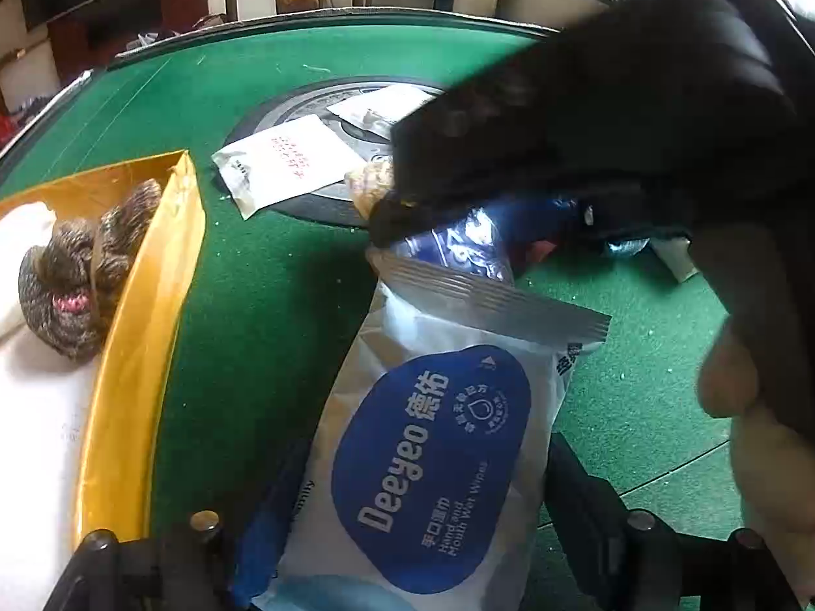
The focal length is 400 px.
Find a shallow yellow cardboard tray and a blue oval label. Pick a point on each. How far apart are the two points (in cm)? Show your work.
Shallow yellow cardboard tray: pixel (114, 476), depth ≈ 8.7 cm
Blue oval label: pixel (426, 455), depth ≈ 9.8 cm
Difference across the image ≈ 9.1 cm
Depth difference = 9.8 − 8.7 = 1.1 cm
Total distance = √(difference across the image² + depth difference²) = √(9.1² + 1.1²) = 9.2 cm
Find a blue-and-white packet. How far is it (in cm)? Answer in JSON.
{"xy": [404, 564], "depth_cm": 8.5}
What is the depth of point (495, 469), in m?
0.10
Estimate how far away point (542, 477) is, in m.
0.10
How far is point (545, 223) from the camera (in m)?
0.14
